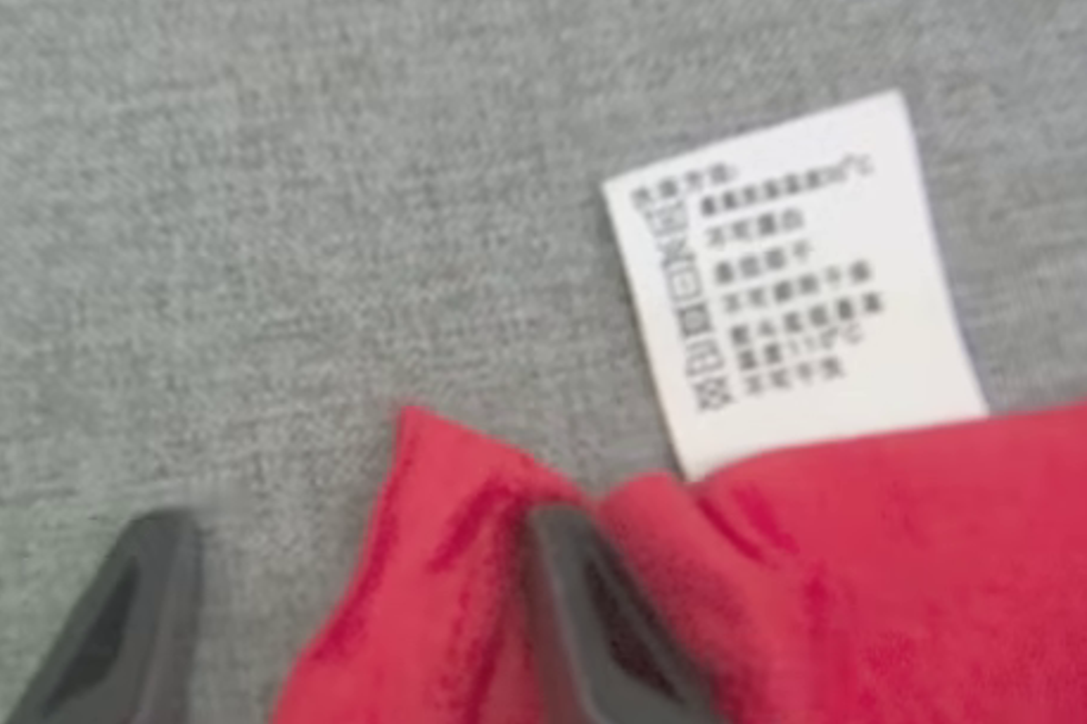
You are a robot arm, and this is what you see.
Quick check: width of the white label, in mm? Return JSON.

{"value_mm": 27}

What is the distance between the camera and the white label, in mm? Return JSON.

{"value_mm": 99}

